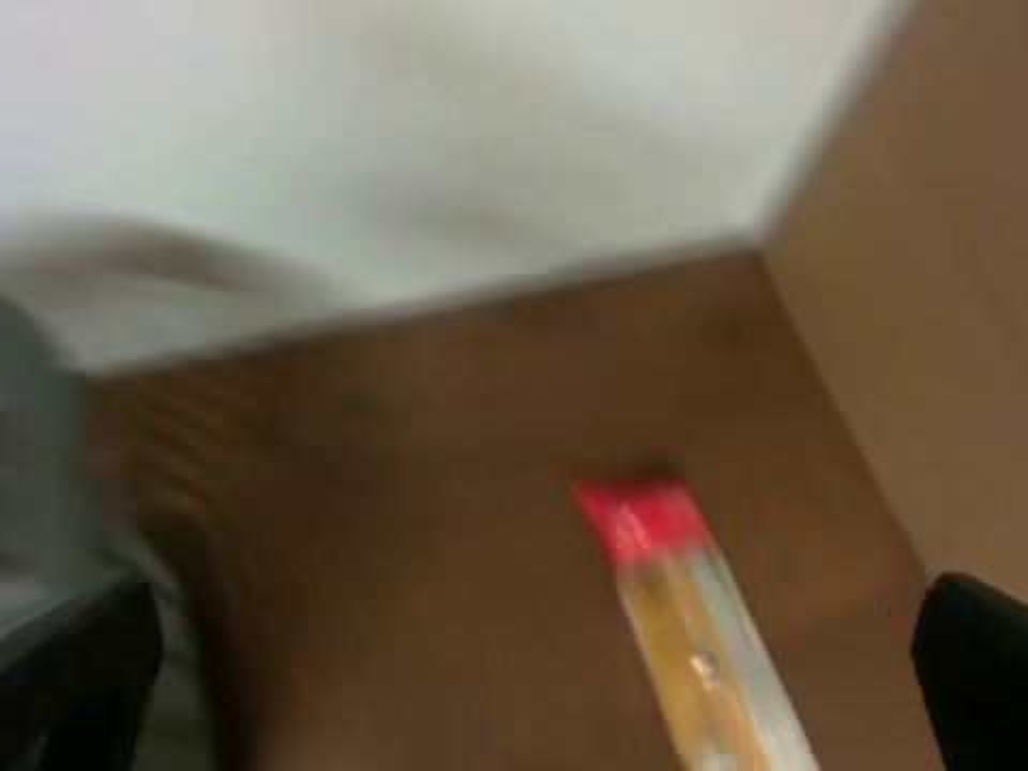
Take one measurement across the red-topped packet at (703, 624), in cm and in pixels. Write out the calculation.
Actual span: about 7.8 cm
Edges: (641, 649), (746, 607)
Span in pixels = sqrt((746 - 641)^2 + (649 - 607)^2) = 113 px
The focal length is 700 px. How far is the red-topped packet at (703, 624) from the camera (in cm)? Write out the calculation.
Depth = focal length * actual span / span in pixels = 700 * 7.8 / 113 = 48.3 cm
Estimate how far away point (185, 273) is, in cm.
48.0
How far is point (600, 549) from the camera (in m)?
0.517
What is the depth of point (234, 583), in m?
0.476
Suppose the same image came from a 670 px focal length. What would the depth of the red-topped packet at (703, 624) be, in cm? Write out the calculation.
Depth = focal length * actual span / span in pixels = 670 * 7.8 / 113 = 46.2 cm
